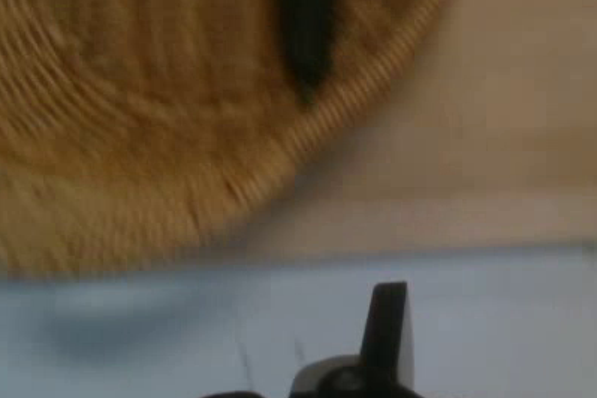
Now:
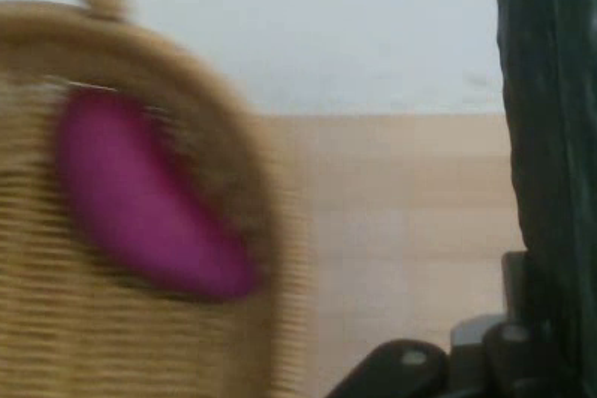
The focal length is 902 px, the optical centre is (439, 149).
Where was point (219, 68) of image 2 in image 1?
out of view
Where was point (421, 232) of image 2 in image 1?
out of view
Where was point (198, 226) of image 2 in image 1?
out of view
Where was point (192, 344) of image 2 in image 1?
out of view
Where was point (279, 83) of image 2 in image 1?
out of view
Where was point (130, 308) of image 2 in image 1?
out of view
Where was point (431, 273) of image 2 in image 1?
out of view
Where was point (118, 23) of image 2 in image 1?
out of view
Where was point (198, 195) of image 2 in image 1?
out of view
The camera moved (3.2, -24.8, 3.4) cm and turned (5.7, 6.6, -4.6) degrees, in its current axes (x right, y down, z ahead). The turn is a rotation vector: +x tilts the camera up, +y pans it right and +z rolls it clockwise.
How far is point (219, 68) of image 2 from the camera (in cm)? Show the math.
Match in image 1: out of view, so can't triangulate
Estimated depth ~ 43.2 cm
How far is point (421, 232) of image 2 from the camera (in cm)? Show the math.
Match in image 1: out of view, so can't triangulate
Estimated depth ~ 40.5 cm
